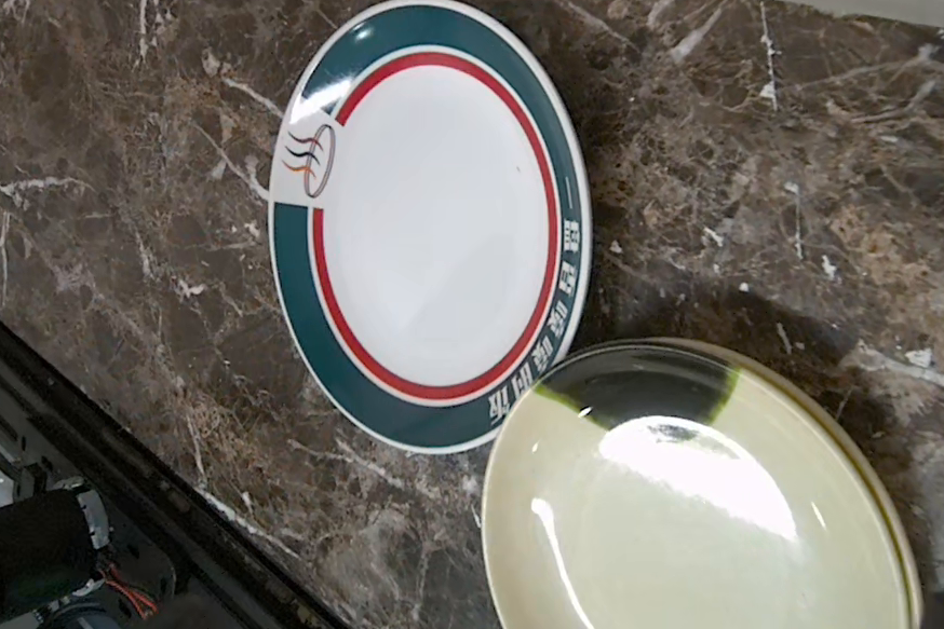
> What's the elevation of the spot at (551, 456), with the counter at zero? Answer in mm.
approx. 18 millimeters
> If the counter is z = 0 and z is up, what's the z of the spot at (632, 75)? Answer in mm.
approx. 0 millimeters
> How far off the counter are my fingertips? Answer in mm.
approx. 170 millimeters
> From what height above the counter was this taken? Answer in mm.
approx. 248 millimeters
